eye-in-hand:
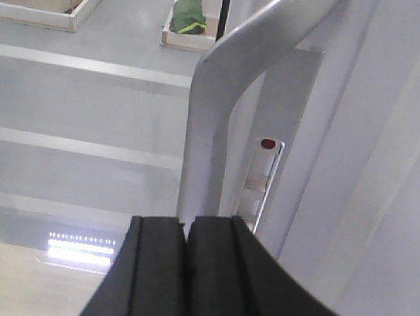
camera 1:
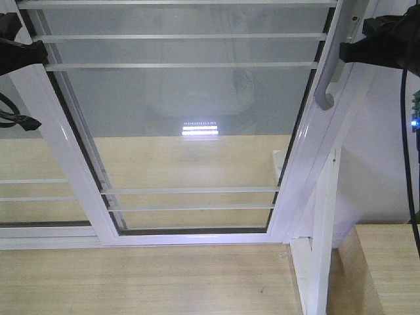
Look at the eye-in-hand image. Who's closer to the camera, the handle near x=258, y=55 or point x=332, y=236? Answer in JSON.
{"value": "handle near x=258, y=55"}
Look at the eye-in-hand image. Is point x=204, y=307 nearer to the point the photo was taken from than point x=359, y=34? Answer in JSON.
{"value": true}
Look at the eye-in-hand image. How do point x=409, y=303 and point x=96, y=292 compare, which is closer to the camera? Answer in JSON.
{"value": "point x=96, y=292"}
